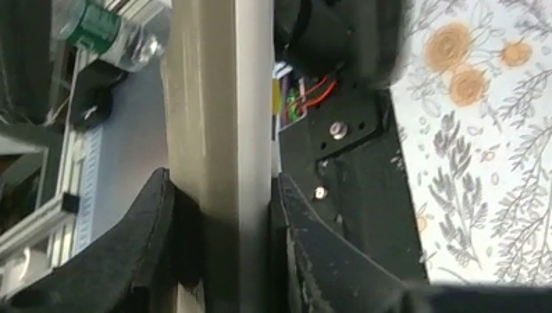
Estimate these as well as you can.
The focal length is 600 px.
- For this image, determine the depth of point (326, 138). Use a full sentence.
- The estimated depth of point (326, 138) from the camera is 0.518 m.
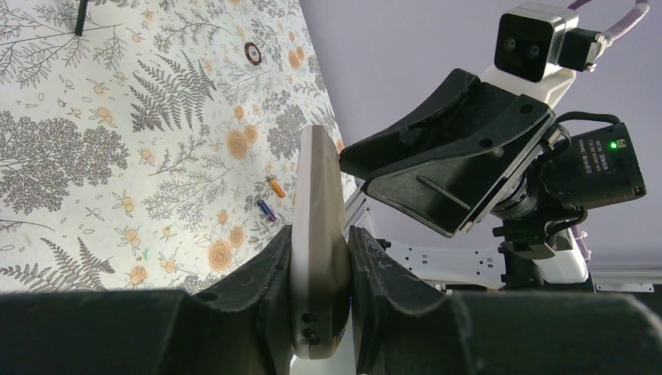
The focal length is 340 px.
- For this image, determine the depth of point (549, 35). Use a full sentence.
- The estimated depth of point (549, 35) from the camera is 0.207 m.
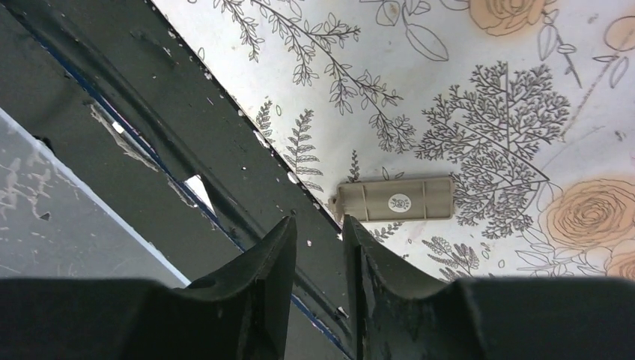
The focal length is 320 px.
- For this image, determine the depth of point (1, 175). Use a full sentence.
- The estimated depth of point (1, 175) from the camera is 0.214 m.
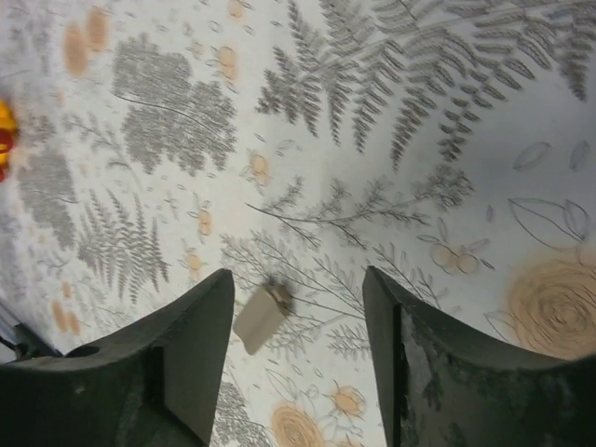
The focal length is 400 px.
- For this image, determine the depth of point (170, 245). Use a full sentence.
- The estimated depth of point (170, 245) from the camera is 0.286 m.
